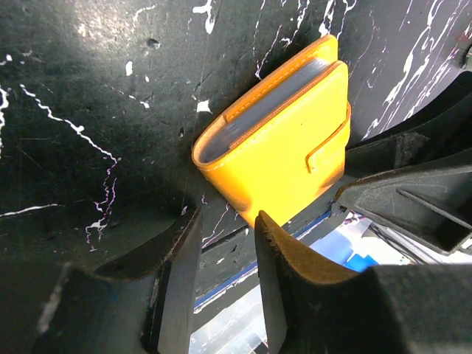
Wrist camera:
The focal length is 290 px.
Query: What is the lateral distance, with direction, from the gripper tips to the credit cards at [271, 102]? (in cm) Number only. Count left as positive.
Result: -1.8
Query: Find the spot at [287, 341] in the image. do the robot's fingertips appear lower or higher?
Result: higher
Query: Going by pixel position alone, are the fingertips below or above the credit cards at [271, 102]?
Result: below
